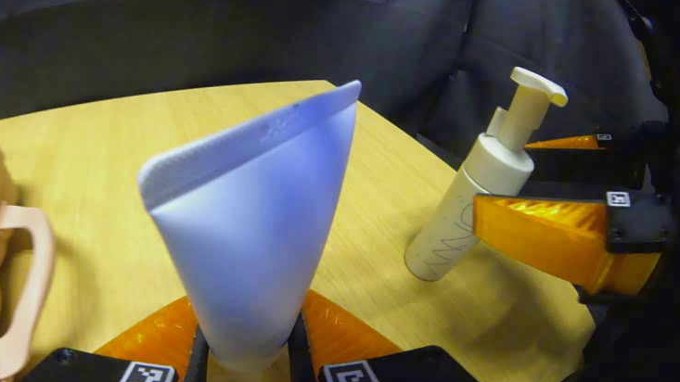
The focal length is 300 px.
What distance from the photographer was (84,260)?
15.1 centimetres

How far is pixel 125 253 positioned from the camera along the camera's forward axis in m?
0.169

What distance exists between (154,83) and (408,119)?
0.604 metres

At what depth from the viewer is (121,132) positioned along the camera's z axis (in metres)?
0.269

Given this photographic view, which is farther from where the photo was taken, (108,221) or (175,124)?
(175,124)

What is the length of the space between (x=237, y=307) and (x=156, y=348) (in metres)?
0.044

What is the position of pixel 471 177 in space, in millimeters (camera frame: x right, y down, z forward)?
(82, -7, 171)

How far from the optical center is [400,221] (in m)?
0.280

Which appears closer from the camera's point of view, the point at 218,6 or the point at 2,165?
the point at 2,165

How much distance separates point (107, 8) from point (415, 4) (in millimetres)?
590

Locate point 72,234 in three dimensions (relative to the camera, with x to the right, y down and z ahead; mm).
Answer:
(-202, 46, 160)

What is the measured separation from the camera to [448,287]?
0.757ft

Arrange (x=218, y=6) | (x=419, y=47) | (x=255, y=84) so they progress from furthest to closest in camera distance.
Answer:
(x=419, y=47) > (x=255, y=84) > (x=218, y=6)

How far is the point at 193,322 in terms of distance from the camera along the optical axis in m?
0.099

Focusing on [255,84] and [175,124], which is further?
[255,84]

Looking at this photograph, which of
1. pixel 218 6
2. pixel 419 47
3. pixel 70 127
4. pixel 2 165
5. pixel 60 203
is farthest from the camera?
pixel 419 47

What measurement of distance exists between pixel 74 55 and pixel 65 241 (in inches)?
12.13

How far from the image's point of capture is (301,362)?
0.272ft

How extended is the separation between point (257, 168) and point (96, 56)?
42.2cm

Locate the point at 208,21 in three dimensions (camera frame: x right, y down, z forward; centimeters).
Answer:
(-17.3, -27.8, 33.0)

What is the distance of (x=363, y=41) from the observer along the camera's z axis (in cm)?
52.2

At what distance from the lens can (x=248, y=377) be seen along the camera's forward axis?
0.133 metres

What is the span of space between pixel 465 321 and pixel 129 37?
52.7cm
